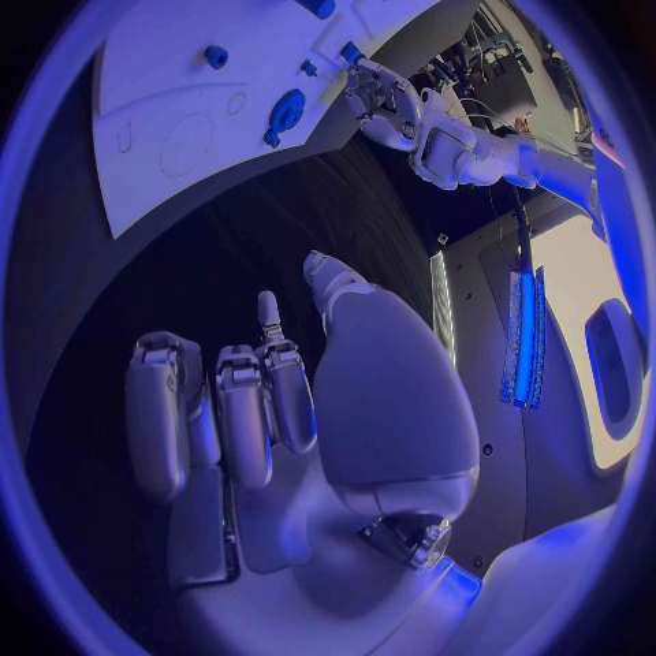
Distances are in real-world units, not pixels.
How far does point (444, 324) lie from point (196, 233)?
8.361 feet

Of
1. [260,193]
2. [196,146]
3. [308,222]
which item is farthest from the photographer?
[308,222]

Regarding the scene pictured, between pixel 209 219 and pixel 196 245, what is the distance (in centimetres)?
4.4

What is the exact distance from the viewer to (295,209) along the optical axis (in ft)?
1.35

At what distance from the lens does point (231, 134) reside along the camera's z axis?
6.35 inches

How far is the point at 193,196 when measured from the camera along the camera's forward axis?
0.643ft

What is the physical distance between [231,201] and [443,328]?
2.46 m

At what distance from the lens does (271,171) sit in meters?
0.35

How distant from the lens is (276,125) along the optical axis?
19.7 centimetres

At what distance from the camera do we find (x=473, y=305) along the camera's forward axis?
1.80m

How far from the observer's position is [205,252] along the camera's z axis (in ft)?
0.77

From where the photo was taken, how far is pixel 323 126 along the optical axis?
0.38 m

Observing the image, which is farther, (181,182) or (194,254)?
(194,254)

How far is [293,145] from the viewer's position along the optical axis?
1.051 ft

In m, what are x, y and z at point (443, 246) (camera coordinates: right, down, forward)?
(2.143, -1.151, 2.733)

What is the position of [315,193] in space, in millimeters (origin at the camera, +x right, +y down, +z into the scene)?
(-23, -315, 485)

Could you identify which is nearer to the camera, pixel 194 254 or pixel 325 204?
pixel 194 254

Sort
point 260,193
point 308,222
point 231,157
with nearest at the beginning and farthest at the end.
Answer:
point 231,157, point 260,193, point 308,222

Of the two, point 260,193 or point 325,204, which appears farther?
point 325,204

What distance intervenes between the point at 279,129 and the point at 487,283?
2.63 metres

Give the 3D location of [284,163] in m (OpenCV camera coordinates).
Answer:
(-0.095, -0.331, 0.387)

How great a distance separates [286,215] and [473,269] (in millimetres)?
2788

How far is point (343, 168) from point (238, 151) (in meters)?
0.63
